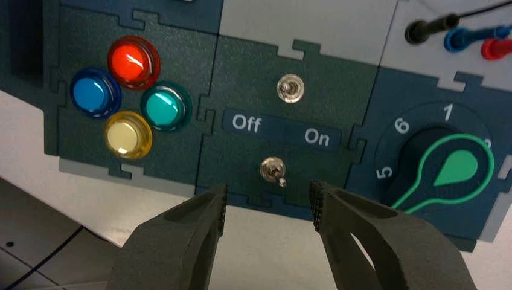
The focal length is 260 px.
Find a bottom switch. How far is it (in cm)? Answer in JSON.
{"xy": [273, 171], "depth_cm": 16.8}
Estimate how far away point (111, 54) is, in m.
0.153
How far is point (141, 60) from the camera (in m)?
0.152
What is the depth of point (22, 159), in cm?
27.4
